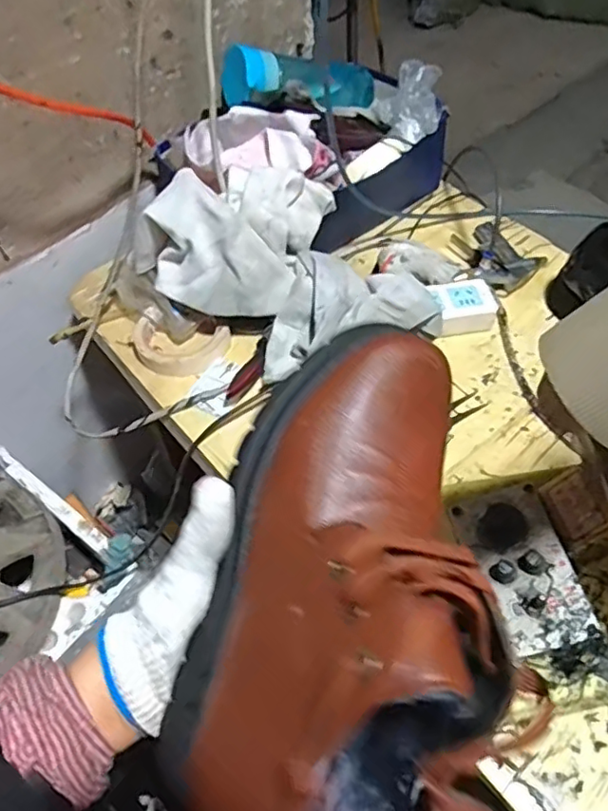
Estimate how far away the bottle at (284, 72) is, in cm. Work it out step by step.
Edge pixels: (220, 77), (373, 79)
True span ≈ 19.5 cm
Span in pixels = √((373 - 220)² + (79 - 77)²) = 153 px
Focal length ≈ 600 px
Distance from the camera = focal length × true span / span in pixels = 600 × 19.5 / 153 = 76.5 cm
